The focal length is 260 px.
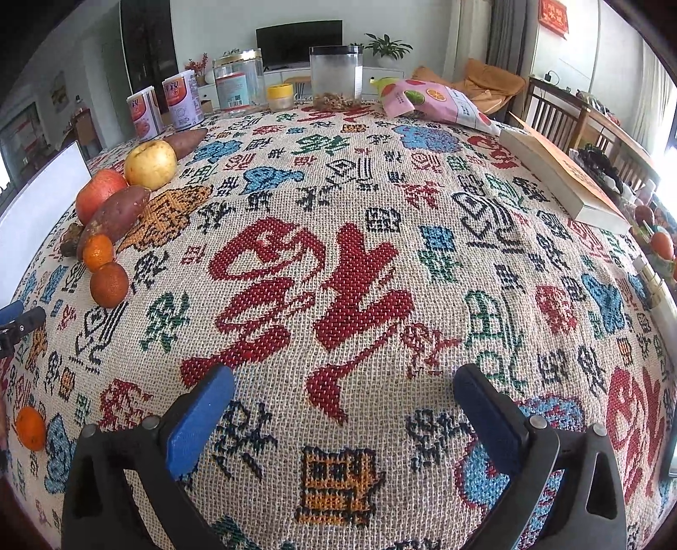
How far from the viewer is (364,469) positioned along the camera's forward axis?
8.2 cm

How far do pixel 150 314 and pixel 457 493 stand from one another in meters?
0.187

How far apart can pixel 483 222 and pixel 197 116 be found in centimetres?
50.5

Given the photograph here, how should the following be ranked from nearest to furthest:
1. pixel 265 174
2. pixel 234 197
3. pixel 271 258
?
pixel 271 258 < pixel 234 197 < pixel 265 174

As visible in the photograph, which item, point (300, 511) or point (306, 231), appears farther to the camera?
point (306, 231)

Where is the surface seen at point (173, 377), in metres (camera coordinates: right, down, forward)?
(-0.085, 0.051, 0.106)

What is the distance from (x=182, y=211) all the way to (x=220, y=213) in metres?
0.050

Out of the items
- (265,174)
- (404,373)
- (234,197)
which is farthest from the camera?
(265,174)

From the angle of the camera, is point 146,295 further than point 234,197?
No

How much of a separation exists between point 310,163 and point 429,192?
116 millimetres

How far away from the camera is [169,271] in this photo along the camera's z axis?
15.1cm

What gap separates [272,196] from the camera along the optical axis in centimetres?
18.1

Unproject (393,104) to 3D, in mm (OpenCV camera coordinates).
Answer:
(77, -245, 311)

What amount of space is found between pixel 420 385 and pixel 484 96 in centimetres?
181.1

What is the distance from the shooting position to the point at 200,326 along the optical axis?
12.5 cm

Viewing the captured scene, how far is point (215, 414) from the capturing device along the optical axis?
81 mm

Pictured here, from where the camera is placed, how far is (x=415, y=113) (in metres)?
0.332

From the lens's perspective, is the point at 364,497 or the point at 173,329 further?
the point at 173,329

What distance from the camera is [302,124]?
1.053 feet

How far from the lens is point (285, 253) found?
0.157 m

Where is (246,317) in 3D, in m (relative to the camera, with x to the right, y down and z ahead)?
(-0.048, 0.021, 0.129)

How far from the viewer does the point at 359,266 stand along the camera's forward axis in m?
0.149

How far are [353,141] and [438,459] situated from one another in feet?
0.975
